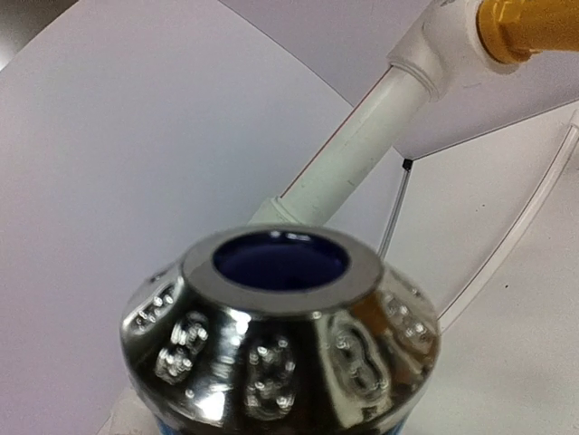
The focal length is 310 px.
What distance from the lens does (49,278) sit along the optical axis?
0.408 meters

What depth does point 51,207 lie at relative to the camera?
0.428 metres

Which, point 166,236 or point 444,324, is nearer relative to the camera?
point 444,324

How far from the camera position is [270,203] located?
0.143m

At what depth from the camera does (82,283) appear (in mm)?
435

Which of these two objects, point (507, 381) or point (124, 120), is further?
point (124, 120)

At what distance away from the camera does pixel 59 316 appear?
404mm

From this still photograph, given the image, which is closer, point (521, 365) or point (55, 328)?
point (521, 365)

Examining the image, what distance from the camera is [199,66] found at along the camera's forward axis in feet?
1.959

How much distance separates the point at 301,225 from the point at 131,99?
0.536 meters

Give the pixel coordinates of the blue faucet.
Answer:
(280, 263)

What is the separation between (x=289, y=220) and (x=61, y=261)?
47.7 centimetres

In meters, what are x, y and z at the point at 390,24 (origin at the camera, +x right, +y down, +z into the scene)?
(0.222, -0.383, 0.524)

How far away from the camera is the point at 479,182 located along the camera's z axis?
0.539 metres

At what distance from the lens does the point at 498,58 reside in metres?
0.087

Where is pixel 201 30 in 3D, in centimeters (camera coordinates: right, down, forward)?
(-18.6, -41.9, 61.3)

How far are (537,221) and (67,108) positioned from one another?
0.843 m

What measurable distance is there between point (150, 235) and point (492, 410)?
1.940 ft
